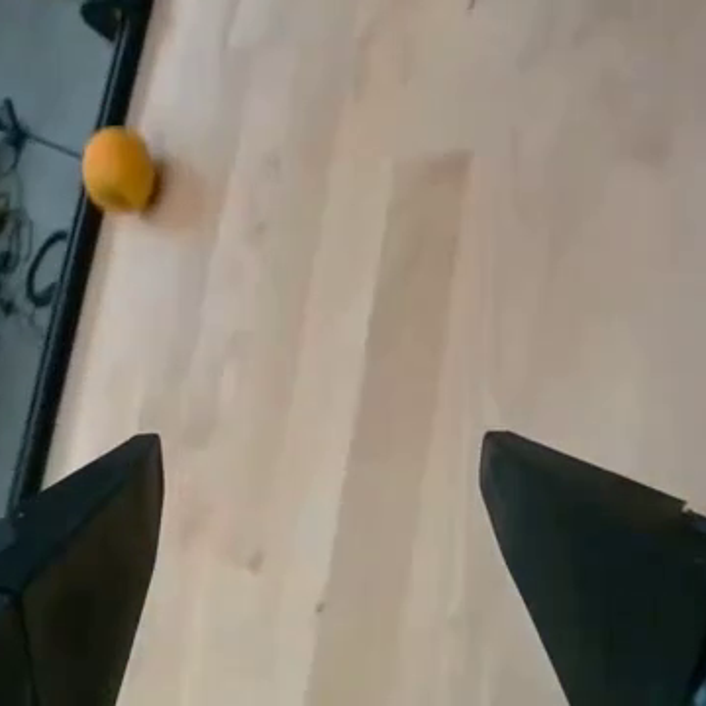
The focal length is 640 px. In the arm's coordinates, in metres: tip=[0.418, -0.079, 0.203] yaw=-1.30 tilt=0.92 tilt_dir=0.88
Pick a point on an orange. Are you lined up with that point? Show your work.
Orange: at (118, 167)
Where the gripper would land, going straight down: (584, 543)
Gap right in the image ≈ -0.280 m
Gap up in the image ≈ 0.296 m
Image right, in the arm's axes = (cos(yaw), sin(yaw)) = (cos(-1.30), sin(-1.30)) = (0.267, -0.964)
Image up, in the arm's axes = (-sin(yaw), cos(yaw)) = (0.964, 0.267)
Move = gap right × image right + gap up × image up = -0.280 × (0.267, -0.964) + 0.296 × (0.964, 0.267) = (0.211, 0.349) m
New position = tip + move = (0.418, -0.079) + (0.211, 0.349) = (0.629, 0.270) m
Distance to move = √(0.211² + 0.349²) = 0.408 m
Lined up (within 0.02 m)? 0.408 ≥ 0.02, so no
